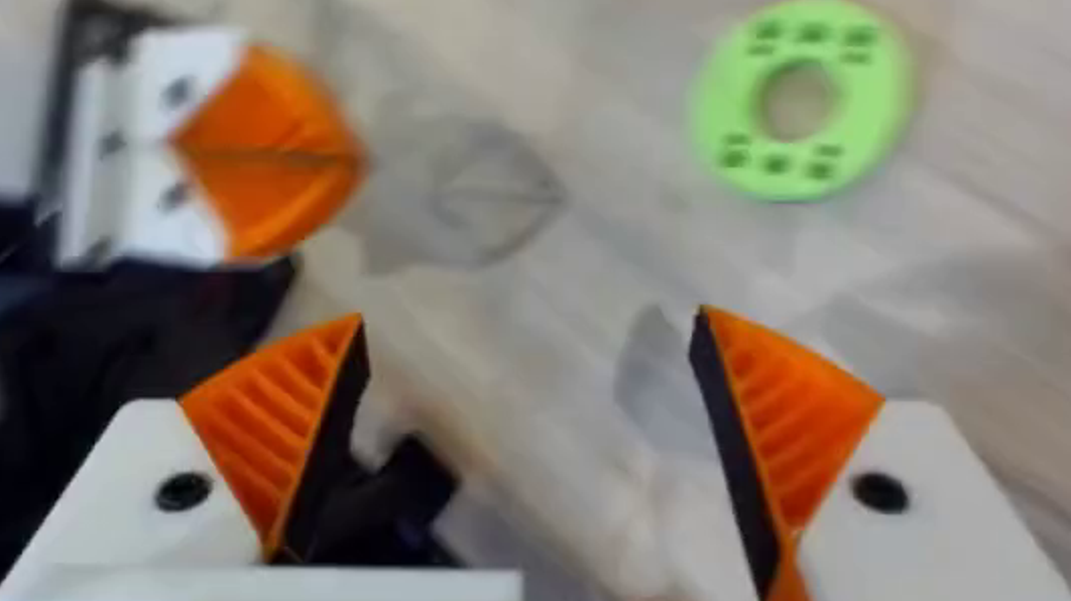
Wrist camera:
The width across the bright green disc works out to 3.4 inches.
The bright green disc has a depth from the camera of 13.4 inches.
